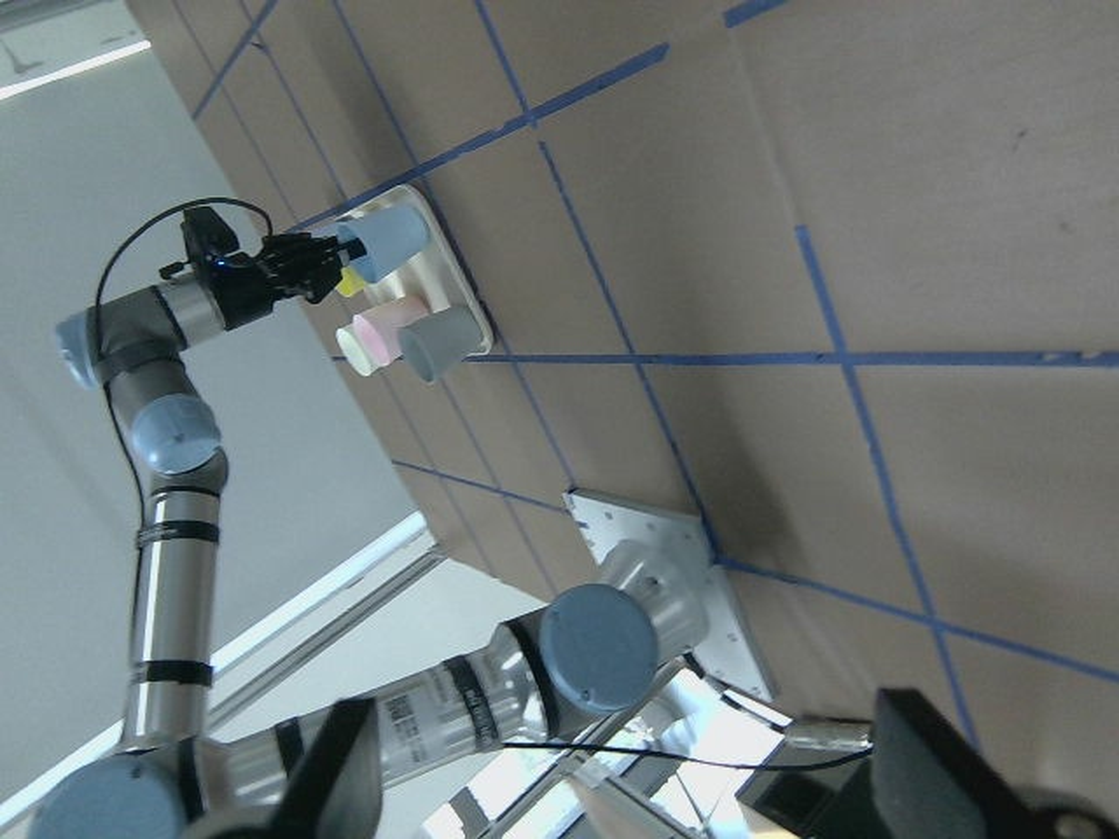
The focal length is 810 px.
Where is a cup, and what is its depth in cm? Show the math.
Position in the image: (441, 339)
Opposite edges: (406, 361), (477, 322)
Size in the image = sqrt((477 - 406)^2 + (361 - 322)^2) = 81 px
Physical size ≈ 10.1 cm
Depth = focal length * physical size / size in the image = 810 * 10.1 / 81 = 101.0 cm
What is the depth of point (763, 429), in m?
0.68
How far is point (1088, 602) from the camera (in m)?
0.53
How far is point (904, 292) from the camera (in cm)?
50.7
